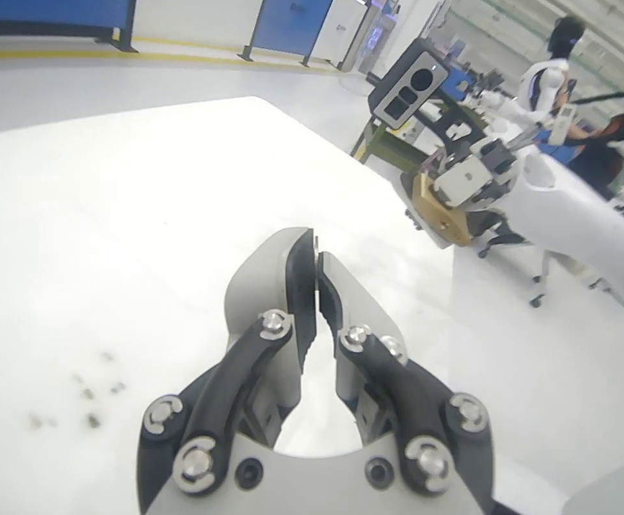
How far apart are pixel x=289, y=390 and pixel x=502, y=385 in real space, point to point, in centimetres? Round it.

Somewhere around 172 centimetres.

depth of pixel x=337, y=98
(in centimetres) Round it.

It's 381 centimetres away.

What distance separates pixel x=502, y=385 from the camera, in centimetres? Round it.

Maybe 142 centimetres.

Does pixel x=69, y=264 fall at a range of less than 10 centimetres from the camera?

No

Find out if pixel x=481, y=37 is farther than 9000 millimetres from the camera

No

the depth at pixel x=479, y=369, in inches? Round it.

Depth: 56 inches.

